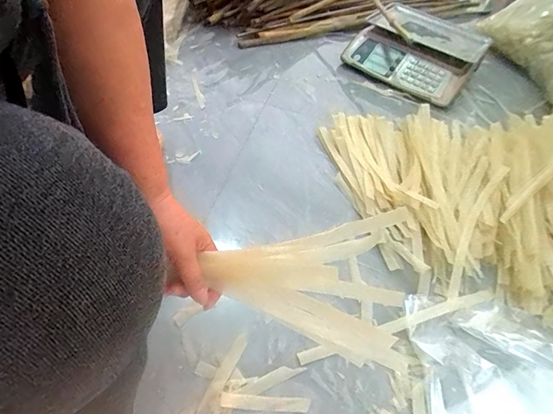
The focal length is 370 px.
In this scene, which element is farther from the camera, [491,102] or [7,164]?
[491,102]

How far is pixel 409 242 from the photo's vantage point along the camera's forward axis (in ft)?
2.14

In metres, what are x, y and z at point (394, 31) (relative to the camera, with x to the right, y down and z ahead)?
(0.337, -0.503, 1.069)

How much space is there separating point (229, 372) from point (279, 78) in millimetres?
808

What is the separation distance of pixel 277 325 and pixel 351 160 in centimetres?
41.1

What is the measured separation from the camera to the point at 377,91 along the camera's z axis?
108.0 cm

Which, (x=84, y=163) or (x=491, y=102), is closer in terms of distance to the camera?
(x=84, y=163)

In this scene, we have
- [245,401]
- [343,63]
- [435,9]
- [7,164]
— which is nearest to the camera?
[7,164]

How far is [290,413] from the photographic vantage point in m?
0.47

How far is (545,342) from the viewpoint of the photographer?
54.9 cm

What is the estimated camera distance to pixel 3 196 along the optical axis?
168 mm

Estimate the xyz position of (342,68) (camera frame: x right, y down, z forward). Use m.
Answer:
(0.208, -0.438, 1.173)

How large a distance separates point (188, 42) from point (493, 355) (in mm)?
1082

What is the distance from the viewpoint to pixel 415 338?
21.79 inches

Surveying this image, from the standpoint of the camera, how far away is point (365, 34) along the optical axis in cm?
112.9

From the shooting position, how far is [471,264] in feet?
2.19

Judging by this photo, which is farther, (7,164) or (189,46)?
(189,46)

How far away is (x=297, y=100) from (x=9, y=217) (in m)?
0.88

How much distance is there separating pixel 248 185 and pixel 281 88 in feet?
1.33

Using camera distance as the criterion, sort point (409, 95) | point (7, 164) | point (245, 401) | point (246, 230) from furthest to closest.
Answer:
point (409, 95)
point (246, 230)
point (245, 401)
point (7, 164)

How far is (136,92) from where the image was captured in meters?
0.33

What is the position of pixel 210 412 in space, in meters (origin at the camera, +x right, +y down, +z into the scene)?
(-0.082, 0.255, 0.450)

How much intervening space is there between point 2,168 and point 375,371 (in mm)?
512
